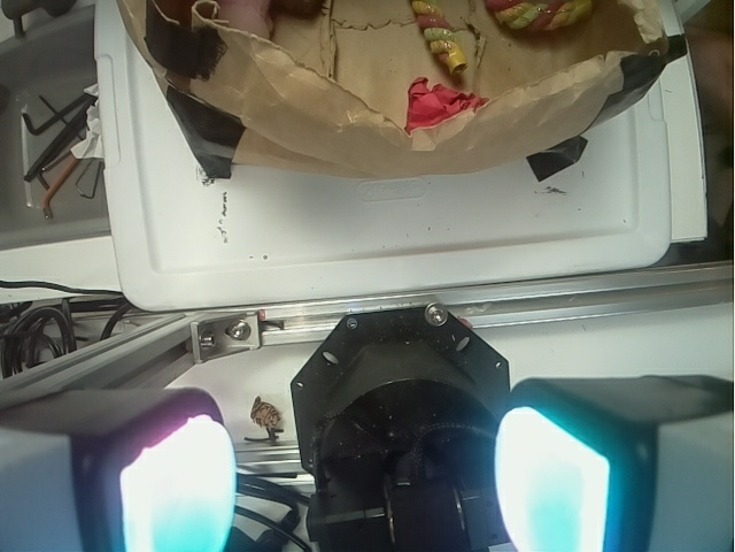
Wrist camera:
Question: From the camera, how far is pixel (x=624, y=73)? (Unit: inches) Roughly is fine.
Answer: 6 inches

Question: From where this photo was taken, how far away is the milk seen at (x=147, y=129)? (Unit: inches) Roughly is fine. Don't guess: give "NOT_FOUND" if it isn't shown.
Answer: NOT_FOUND

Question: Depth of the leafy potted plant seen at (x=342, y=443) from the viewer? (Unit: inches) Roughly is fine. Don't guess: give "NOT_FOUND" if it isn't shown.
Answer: NOT_FOUND

